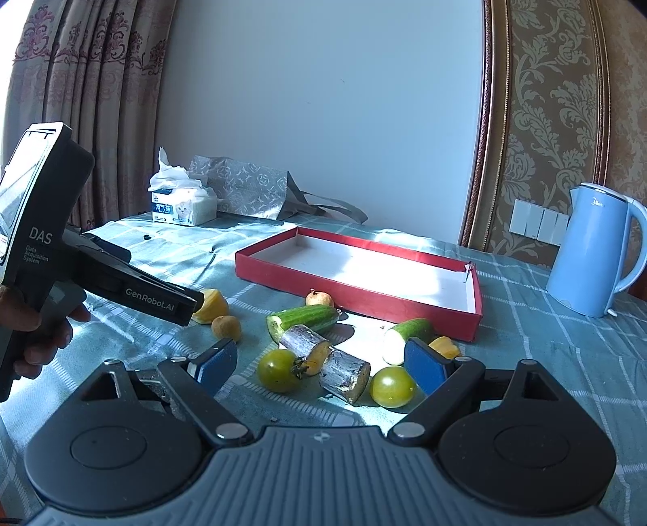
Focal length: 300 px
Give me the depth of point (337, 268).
around 455 millimeters
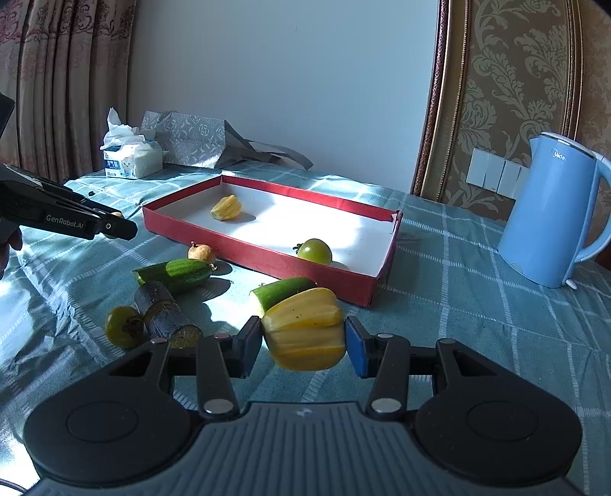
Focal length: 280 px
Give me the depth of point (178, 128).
around 601 millimeters
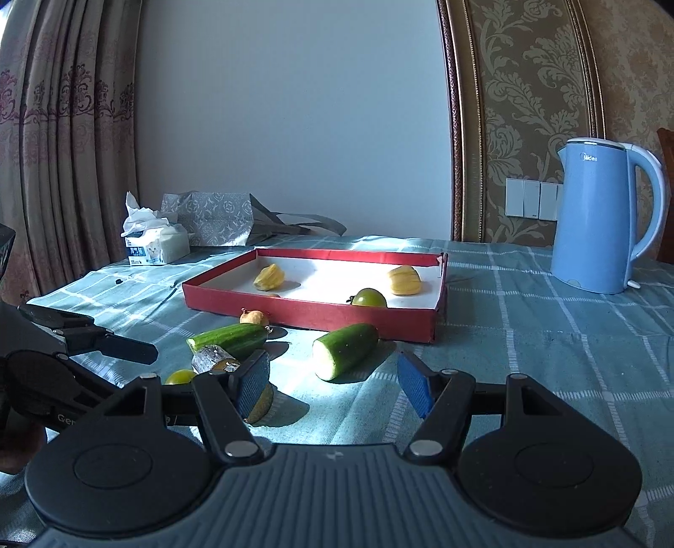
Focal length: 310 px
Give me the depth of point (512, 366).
around 236 millimeters
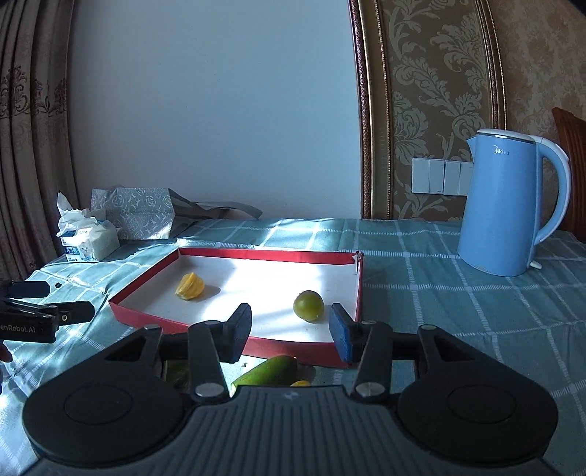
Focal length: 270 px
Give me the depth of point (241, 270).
around 424 millimeters
